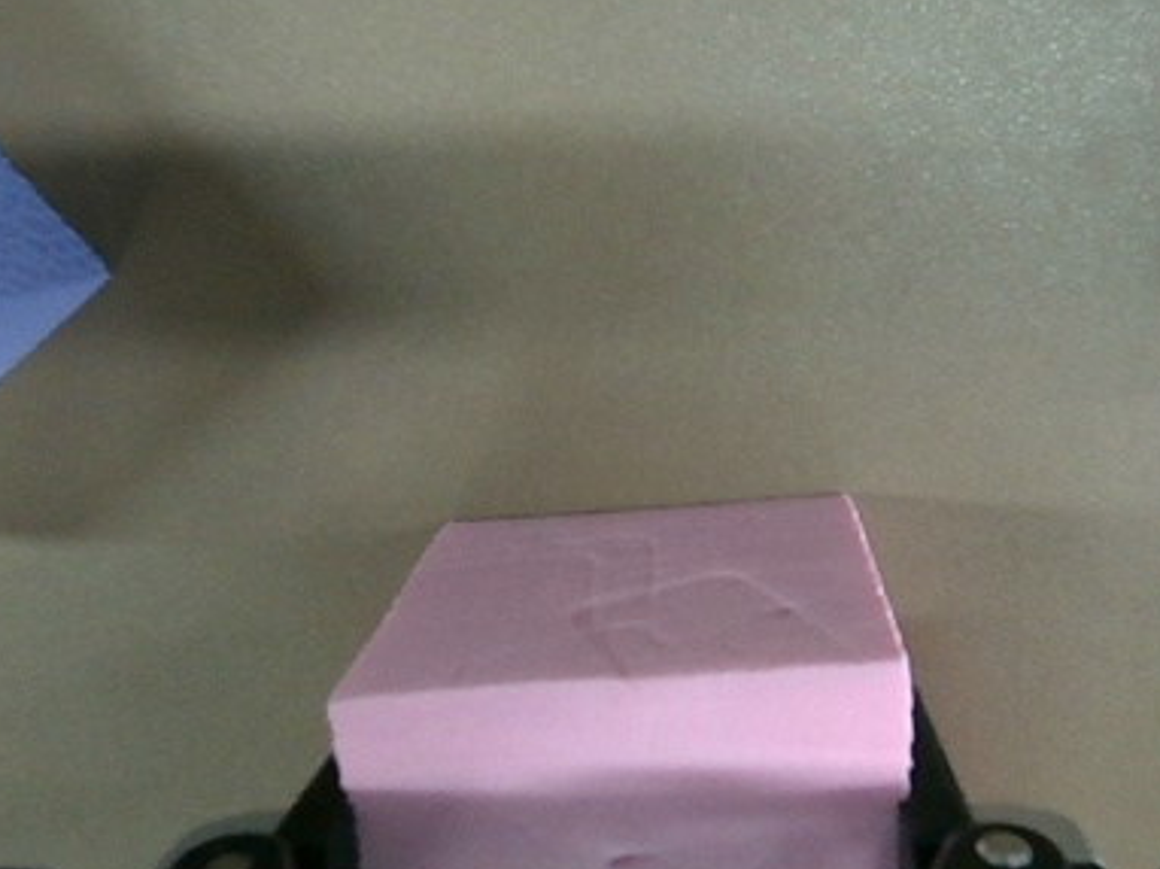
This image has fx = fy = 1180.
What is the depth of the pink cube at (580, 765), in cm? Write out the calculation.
Real size ≈ 6.0 cm
Edge pixels: (341, 765), (909, 765)
Size in the image = 909 - 341 = 568 px
Depth = focal length * real size / size in the image = 1180 * 6.0 / 568 = 12.5 cm
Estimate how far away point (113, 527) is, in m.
0.18
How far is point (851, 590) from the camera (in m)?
0.14
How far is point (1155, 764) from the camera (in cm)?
18.3
